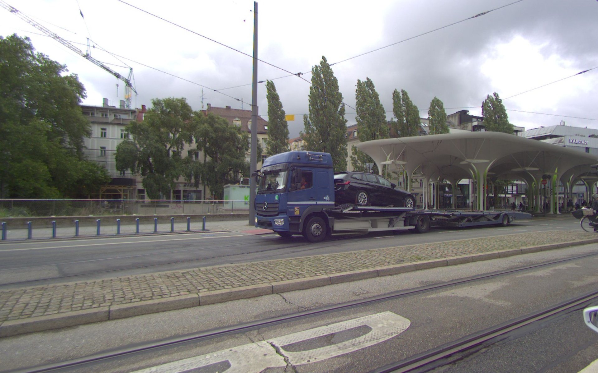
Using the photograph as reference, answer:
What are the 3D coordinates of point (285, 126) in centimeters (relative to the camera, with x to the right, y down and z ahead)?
(-304, -1144, 5857)

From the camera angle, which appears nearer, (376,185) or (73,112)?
(376,185)

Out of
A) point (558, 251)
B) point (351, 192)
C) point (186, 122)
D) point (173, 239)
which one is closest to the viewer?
point (558, 251)

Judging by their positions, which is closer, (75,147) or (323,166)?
(323,166)

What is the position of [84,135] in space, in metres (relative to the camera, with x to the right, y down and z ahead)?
(-39.70, -9.42, 56.24)

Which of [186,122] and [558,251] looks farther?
[186,122]

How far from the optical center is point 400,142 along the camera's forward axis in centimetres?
2906

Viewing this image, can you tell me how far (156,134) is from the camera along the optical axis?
149ft

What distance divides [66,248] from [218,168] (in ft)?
136

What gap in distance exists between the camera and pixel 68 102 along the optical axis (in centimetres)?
4486

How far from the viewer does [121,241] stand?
32.7ft

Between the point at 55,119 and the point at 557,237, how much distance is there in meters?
52.6

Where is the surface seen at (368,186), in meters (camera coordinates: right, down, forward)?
(2.81, -0.08, 12.82)

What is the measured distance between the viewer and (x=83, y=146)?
55.5m

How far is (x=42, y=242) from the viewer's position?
31.3 ft

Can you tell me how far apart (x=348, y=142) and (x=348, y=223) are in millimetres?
65439

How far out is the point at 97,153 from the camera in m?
56.8

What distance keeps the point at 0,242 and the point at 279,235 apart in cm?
893

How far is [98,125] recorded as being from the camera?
57.0 metres

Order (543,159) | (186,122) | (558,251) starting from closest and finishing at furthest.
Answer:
(558,251) < (543,159) < (186,122)

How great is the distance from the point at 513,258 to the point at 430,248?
1815 millimetres

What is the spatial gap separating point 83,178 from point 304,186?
48592 millimetres

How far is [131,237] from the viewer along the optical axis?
11.1 m
